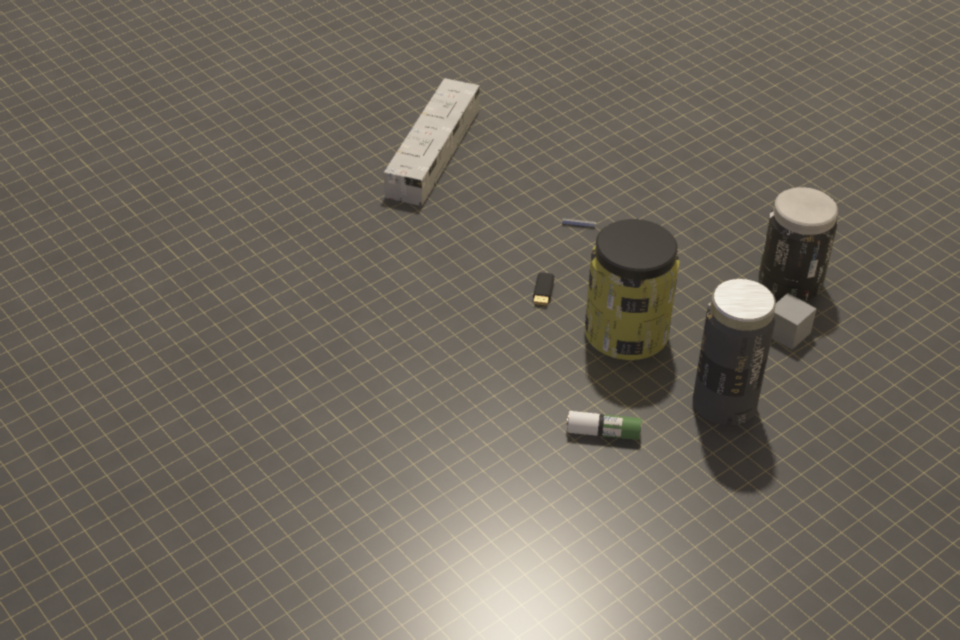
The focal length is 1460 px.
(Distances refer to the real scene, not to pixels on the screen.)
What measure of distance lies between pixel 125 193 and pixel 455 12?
21.88 inches

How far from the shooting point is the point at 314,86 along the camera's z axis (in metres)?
1.847

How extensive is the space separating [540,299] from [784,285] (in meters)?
0.258

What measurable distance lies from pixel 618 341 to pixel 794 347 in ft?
0.624

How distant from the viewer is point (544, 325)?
1.526 meters

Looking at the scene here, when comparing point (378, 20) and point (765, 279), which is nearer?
point (765, 279)

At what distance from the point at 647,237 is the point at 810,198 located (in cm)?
19.9

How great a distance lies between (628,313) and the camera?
1439 millimetres

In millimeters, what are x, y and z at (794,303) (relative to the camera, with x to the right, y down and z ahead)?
(325, -17, 1505)

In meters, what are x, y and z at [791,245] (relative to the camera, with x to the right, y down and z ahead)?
(0.321, -0.077, 1.504)

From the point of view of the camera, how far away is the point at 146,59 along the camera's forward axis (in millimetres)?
1886

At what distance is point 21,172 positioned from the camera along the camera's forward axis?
1705 millimetres

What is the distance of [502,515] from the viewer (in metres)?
1.336

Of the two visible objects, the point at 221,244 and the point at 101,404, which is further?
the point at 221,244

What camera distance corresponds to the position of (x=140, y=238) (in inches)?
63.76

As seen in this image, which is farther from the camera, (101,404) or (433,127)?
(433,127)

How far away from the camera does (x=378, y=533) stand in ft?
4.324
